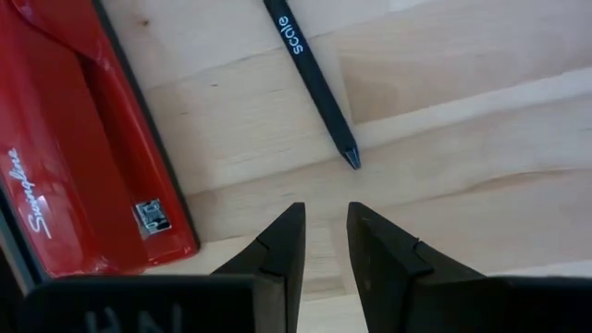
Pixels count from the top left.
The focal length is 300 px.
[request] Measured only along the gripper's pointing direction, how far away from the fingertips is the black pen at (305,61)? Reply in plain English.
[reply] Measured along the approach axis, the fingertips are short of the black pen at (305,61) by 0.058m.
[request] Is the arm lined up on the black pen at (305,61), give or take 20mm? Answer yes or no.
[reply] No
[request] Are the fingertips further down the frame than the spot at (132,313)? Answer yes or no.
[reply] No.
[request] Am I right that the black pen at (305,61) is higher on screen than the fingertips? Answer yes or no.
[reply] Yes.
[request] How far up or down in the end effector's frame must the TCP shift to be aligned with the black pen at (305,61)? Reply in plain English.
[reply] The TCP, moving up or down in the end effector's frame to center on the black pen at (305,61), needs to go 0.055m up.
